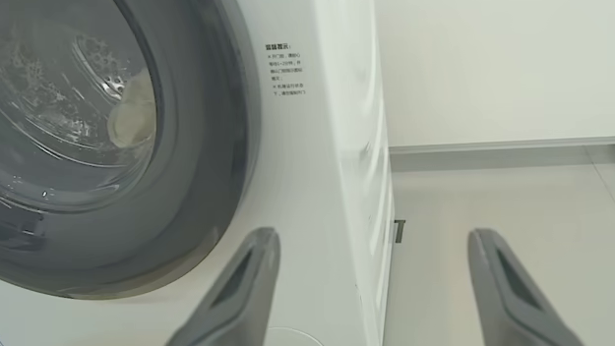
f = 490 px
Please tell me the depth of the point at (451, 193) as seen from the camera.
1069 mm
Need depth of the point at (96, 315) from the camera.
603 mm
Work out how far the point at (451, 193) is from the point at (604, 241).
342 mm
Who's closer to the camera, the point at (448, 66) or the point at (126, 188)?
The point at (126, 188)
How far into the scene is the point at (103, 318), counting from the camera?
605 mm
